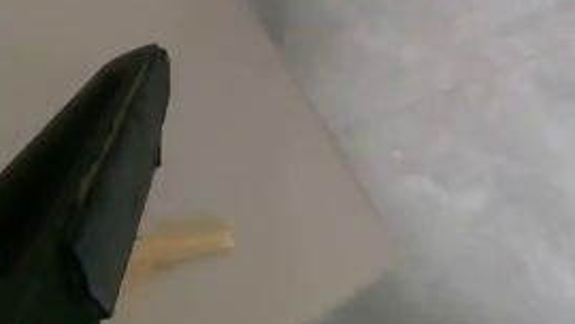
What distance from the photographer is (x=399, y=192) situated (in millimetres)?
745

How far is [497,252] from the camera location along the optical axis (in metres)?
0.71

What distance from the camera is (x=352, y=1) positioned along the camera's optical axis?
76.2 cm

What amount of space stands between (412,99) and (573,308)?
270 millimetres

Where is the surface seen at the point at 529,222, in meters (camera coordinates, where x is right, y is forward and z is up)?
(0.250, 0.705, -0.063)

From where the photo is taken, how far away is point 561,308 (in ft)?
2.27

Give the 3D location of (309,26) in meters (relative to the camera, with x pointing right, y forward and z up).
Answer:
(0.026, 0.775, 0.152)

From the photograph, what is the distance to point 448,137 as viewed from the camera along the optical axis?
2.401 ft

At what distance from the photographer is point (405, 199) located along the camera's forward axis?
2.436 feet

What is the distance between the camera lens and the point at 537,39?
70.9 cm

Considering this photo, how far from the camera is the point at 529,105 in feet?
2.32

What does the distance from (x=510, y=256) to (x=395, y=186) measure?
0.14m

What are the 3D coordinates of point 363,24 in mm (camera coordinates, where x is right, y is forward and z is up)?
(84, 759, 152)

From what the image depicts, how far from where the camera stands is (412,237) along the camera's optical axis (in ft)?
2.42
